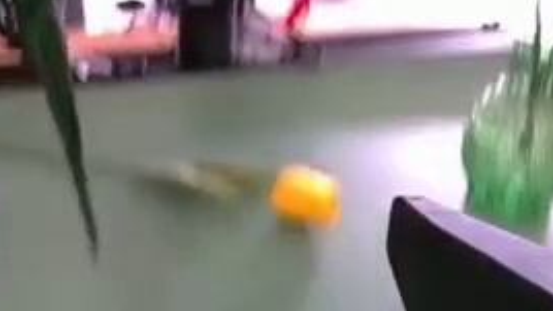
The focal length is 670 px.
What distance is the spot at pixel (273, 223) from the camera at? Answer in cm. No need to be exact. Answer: About 48 cm
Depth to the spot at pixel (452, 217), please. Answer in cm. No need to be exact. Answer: About 10 cm
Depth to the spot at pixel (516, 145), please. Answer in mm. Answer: About 479 mm
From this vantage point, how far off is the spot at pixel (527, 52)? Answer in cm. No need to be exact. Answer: About 47 cm
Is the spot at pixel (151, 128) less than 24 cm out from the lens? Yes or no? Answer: No
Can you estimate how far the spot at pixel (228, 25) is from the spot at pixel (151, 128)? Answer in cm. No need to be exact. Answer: About 14 cm
